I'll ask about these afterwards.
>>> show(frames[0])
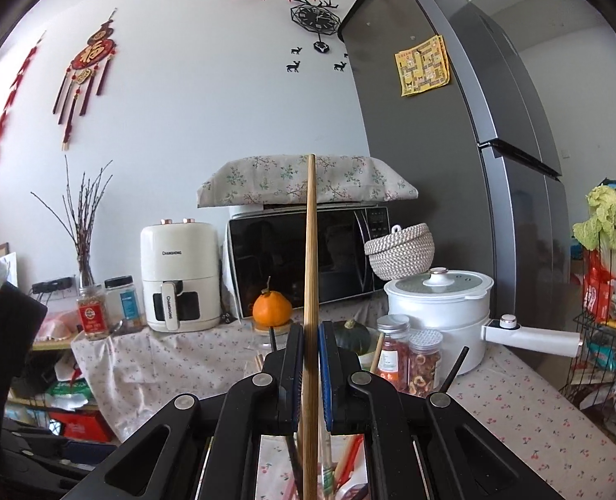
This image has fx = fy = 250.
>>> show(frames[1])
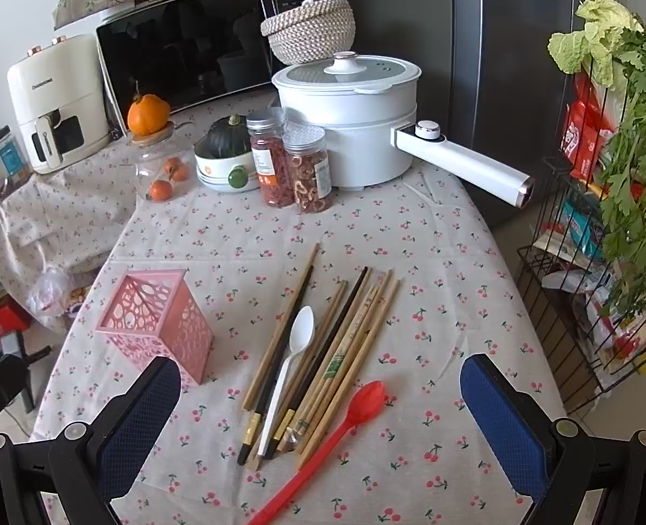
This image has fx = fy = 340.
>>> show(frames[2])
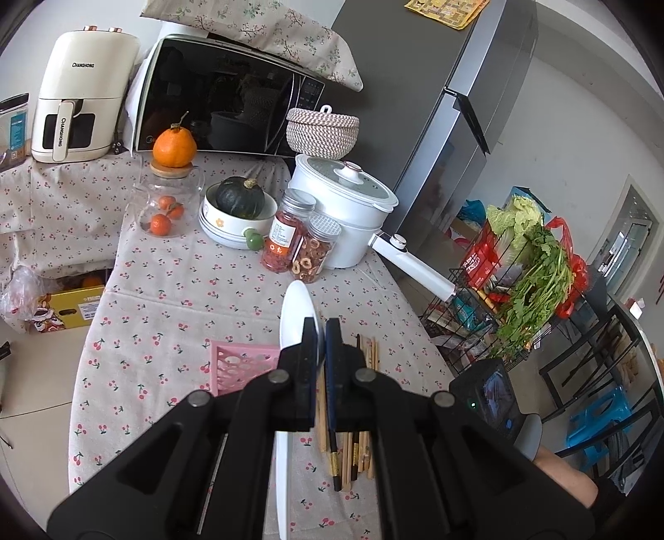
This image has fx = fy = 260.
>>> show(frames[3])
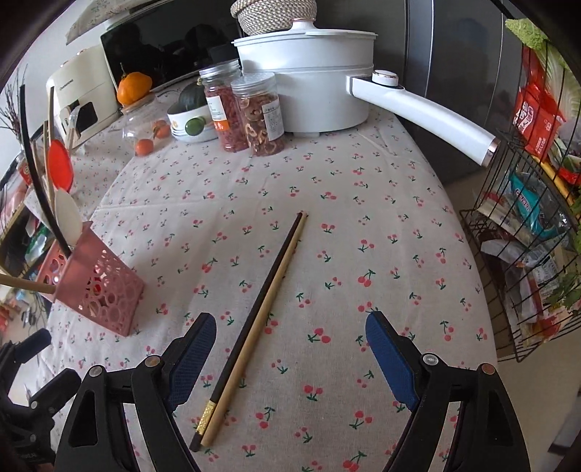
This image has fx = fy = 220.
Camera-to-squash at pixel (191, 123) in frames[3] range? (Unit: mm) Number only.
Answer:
272
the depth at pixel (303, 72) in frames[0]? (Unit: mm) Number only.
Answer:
983
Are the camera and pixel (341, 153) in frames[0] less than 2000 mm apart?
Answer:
Yes.
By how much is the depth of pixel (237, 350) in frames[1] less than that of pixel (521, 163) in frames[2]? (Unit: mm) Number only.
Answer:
1583
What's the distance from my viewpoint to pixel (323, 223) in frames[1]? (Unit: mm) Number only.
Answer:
473
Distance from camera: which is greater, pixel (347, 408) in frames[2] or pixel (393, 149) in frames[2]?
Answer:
pixel (393, 149) in frames[2]
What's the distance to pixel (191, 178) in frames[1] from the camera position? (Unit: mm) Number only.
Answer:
605
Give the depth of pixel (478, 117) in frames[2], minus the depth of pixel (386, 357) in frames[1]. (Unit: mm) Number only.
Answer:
306
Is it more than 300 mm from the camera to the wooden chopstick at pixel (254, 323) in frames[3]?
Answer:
No.
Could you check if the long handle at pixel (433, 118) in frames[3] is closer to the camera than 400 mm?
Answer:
Yes.
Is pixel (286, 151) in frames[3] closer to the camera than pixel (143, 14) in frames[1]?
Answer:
Yes.
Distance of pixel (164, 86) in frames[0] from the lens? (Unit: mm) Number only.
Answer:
790
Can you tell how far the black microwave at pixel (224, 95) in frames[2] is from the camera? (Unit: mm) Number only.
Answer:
439
